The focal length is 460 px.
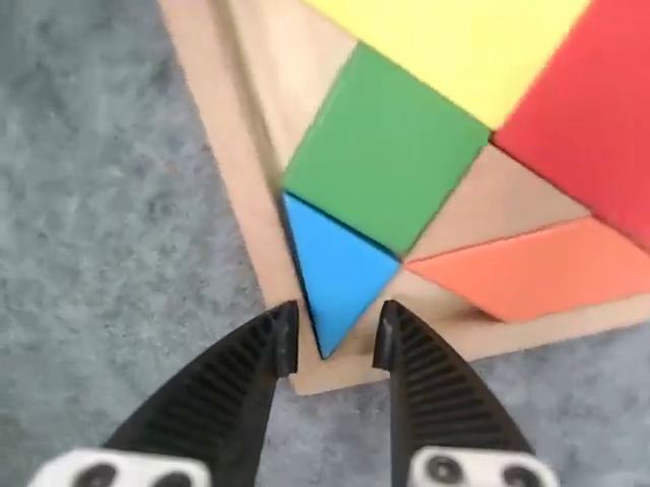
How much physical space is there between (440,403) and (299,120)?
69mm

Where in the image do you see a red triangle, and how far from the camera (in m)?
[589,112], 0.103 m

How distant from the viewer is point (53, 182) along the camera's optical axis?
0.108 m

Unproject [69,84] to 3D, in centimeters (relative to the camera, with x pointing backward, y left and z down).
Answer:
(-10.1, 5.8, -3.5)

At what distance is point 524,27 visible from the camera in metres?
0.096

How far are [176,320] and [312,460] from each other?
0.214 feet

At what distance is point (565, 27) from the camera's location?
96mm

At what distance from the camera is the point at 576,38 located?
0.097 m

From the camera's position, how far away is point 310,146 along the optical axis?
0.341 feet

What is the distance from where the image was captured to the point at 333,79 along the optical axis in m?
0.103

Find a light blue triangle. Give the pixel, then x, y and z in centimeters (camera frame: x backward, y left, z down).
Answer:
[340,269], at (-11.6, -0.1, 0.7)

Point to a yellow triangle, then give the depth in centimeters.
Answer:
(457, 41), 9.6 centimeters

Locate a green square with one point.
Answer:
(386, 152)

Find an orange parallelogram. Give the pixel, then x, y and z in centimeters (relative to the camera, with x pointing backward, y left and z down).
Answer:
(528,274), at (-11.9, -5.0, 0.8)

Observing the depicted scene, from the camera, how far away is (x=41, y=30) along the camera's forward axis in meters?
0.096

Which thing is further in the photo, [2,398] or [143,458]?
[2,398]

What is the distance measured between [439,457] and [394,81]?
0.074 metres

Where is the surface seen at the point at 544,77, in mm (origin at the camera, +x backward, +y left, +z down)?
(-99, -45, -36)

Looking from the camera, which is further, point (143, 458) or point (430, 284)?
point (430, 284)

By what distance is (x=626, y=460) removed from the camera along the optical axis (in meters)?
0.163

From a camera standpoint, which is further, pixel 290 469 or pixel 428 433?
pixel 290 469

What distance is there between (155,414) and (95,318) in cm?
5.1
